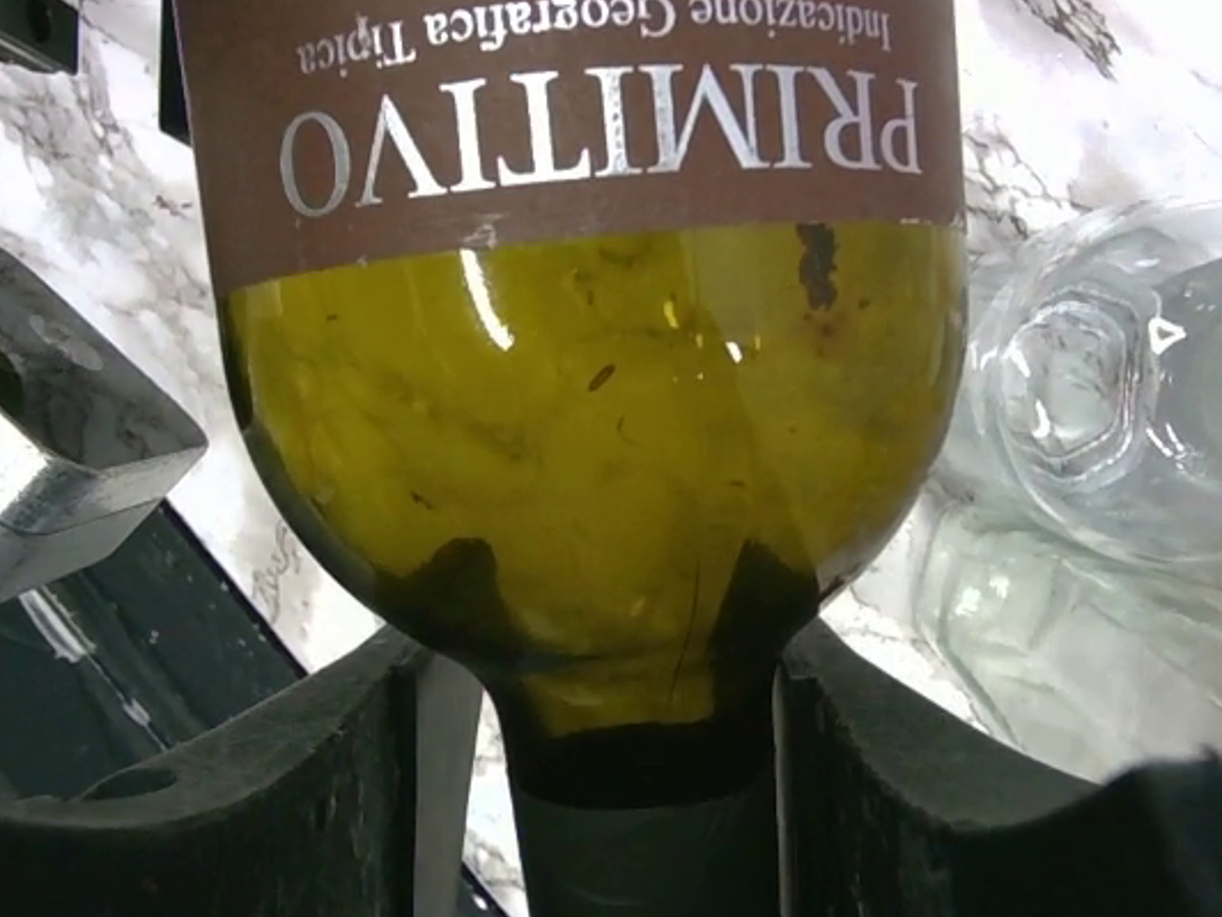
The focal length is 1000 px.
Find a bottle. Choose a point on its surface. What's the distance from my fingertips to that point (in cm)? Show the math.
Where the fingertips would meet: pixel (618, 590), depth ~ 14.9 cm
Bottle: pixel (577, 136), depth ~ 8.0 cm
Ahead = object depth - fingertip depth = 8.0 - 14.9 = -6.9 cm
Right of the fingertips ~ -0.1 cm
Down from the fingertips ~ -4.5 cm
Distance = sqrt(ahead**2 + right**2 + down**2) = sqrt((-6.9)**2 + (-0.1)**2 + (-4.5)**2) = 8.2 cm
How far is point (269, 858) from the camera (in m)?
0.068
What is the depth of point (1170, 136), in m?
0.358
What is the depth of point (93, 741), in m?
0.398
